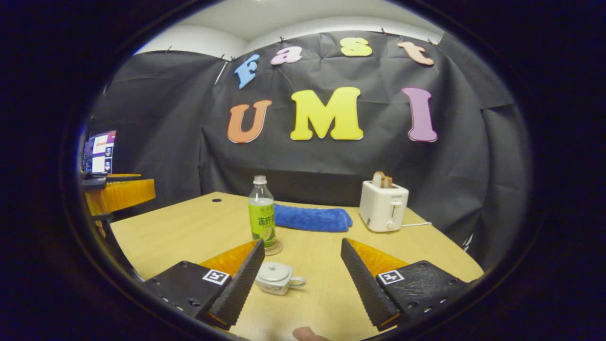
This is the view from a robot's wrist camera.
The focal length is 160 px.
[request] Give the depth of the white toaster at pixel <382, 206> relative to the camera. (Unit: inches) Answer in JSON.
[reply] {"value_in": 17.6}
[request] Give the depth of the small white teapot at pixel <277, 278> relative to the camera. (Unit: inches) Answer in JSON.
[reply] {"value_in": 7.8}
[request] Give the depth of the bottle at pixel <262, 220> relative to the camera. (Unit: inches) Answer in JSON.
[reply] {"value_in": 13.6}
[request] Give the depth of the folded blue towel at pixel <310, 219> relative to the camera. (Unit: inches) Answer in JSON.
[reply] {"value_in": 23.4}
